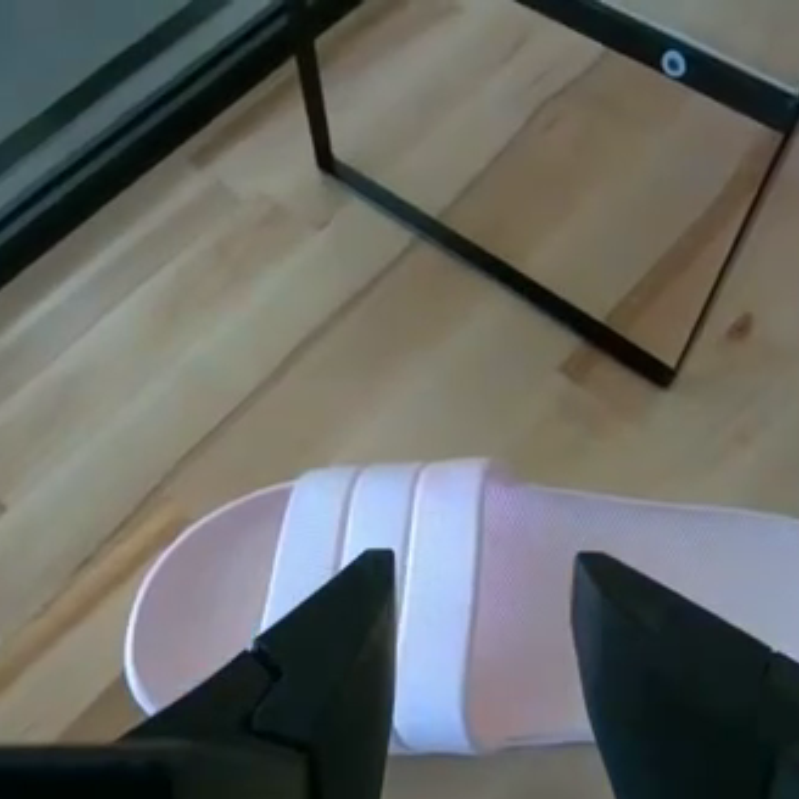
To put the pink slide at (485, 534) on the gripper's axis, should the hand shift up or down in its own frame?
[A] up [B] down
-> B
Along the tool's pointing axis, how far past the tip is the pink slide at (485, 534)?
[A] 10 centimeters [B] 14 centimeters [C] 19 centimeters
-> B
